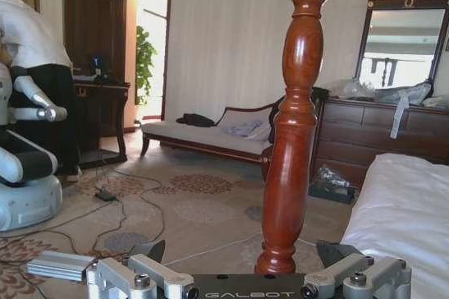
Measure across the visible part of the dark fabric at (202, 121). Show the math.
Actual span ≈ 41.4 cm
Edges: (182, 117), (214, 124)
Span in pixels = √((214 − 182)² + (124 − 117)²) = 33 px
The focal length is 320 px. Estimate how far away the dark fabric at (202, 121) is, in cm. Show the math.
Depth = focal length × actual span ÷ span in pixels = 320 × 41.4 ÷ 33 = 401.5 cm
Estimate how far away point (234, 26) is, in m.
3.781
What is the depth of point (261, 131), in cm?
319.1
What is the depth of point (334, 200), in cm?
290.1
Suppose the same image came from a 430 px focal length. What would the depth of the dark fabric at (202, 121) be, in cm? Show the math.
Depth = focal length × actual span ÷ span in pixels = 430 × 41.4 ÷ 33 = 539.5 cm
